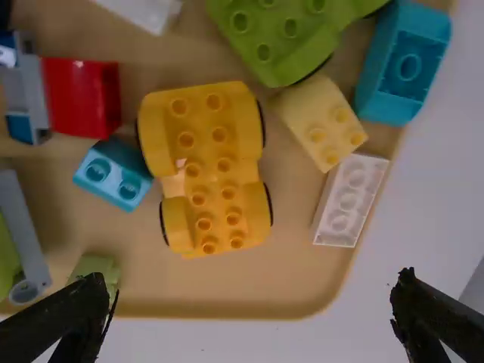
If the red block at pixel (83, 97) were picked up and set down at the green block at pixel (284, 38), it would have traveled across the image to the right.
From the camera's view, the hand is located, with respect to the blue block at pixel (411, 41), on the left.
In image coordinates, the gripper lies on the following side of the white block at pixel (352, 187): left.
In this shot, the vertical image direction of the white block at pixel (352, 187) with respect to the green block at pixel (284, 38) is down.
